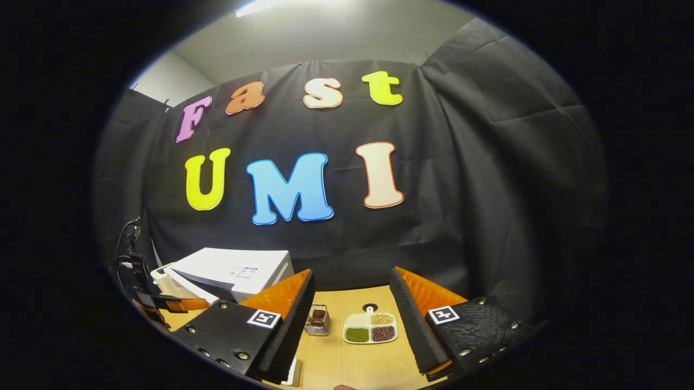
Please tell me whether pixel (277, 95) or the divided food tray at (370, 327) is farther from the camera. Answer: pixel (277, 95)
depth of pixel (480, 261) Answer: ~523 millimetres
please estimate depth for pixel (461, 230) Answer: ~636 millimetres
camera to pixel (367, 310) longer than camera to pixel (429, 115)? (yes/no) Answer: no
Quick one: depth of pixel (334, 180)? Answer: ~705 millimetres
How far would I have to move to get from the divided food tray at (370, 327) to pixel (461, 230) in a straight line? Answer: ~577 millimetres
